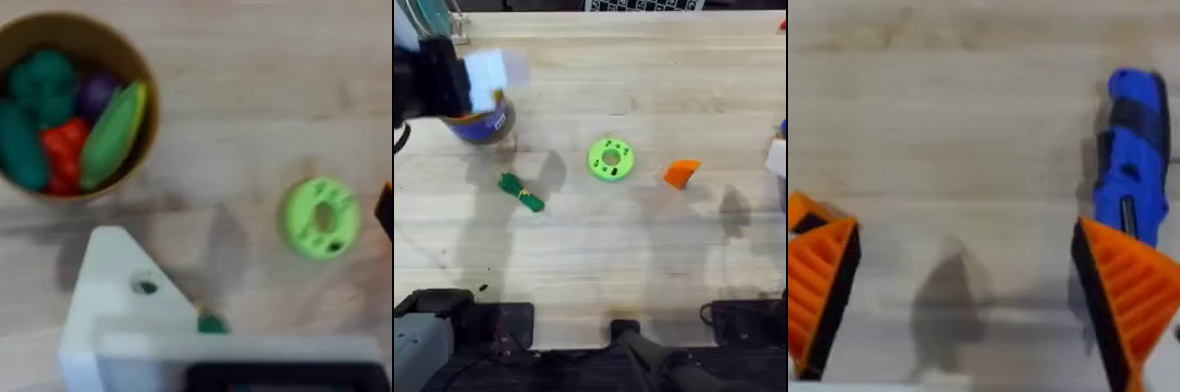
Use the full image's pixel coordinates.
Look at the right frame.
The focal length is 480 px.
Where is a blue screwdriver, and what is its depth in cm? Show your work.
Position in the image: (1136, 156)
Edges: (1097, 155), (1169, 158)
Size in the image = √((1169 - 1097)² + (158 - 155)²) = 72 px
Real size ≈ 5.2 cm
Distance = focal length × real size / size in the image = 480 × 5.2 / 72 = 34.7 cm
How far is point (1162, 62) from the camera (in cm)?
41.0
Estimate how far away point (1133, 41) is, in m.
0.415
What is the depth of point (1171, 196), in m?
0.385
